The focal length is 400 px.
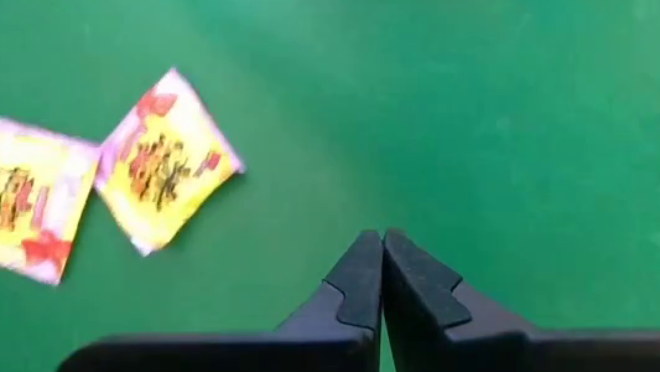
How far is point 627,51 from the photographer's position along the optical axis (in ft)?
0.62

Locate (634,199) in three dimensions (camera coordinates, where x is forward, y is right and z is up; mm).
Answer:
(176, 138, -6)

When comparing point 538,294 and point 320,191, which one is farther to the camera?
point 320,191

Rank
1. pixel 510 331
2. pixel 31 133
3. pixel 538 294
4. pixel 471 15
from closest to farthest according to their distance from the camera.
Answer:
pixel 510 331, pixel 538 294, pixel 471 15, pixel 31 133

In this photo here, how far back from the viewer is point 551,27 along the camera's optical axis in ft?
0.65

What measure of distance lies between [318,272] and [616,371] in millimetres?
172

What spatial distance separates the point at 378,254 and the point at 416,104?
13.8 cm

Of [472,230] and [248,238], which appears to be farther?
[248,238]

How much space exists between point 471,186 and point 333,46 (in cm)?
10.6

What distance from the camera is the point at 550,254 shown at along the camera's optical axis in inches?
7.09

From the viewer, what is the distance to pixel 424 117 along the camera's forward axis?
0.671 ft

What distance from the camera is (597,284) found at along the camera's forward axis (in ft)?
0.57

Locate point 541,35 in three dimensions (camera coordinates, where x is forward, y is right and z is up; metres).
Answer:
(0.199, 0.108, 0.077)

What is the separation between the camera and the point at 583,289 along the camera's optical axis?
17.5 cm

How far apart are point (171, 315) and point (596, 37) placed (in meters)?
0.26

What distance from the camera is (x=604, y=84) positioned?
18.8 centimetres

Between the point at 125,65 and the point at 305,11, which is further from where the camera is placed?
the point at 125,65

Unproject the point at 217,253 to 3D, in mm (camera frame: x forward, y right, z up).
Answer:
(215, -59, -36)

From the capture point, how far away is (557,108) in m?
0.19

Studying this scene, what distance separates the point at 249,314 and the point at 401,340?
0.461 ft

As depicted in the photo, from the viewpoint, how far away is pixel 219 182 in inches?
8.44

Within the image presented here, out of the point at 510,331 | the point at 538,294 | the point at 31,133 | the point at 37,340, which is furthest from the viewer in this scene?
the point at 31,133

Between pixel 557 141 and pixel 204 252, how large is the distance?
0.19 m
